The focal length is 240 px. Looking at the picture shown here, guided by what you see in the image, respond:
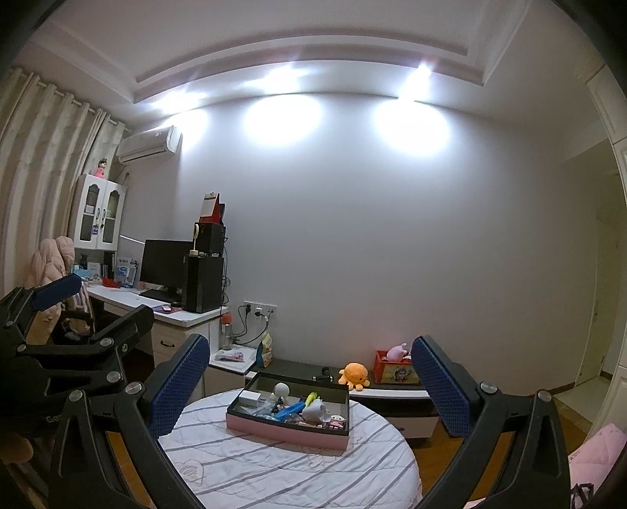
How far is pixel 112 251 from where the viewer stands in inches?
74.93

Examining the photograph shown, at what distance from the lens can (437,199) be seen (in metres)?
1.523

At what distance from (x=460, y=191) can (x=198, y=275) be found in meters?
1.937

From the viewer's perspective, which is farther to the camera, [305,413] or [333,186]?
[333,186]

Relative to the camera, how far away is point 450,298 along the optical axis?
1.506 m

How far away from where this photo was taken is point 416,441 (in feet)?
3.899

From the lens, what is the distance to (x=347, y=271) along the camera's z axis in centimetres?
161.2

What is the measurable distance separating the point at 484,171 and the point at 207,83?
7.936 feet

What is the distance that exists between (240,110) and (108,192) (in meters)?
1.537

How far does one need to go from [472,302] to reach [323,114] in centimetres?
183.8

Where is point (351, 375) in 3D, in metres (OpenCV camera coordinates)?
(0.252, 0.627, 1.308)

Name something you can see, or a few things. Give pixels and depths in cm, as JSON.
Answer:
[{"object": "monitor", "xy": [165, 266], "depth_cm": 162.6}, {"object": "white block", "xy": [251, 398], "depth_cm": 52.1}, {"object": "striped white cloth", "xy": [282, 474], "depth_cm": 33.1}, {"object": "red box", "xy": [394, 370], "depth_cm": 134.7}, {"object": "low black-and-white bench", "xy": [396, 392], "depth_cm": 123.8}, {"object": "orange plush", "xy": [354, 375], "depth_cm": 130.2}]

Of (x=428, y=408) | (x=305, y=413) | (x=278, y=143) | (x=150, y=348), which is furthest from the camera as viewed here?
(x=150, y=348)

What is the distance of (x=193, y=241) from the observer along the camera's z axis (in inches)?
58.25

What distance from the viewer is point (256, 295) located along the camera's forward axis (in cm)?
169.9

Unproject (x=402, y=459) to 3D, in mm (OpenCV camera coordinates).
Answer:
(202, 411, 369)

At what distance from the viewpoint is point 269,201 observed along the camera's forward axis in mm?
1694

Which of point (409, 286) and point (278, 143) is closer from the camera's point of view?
point (409, 286)
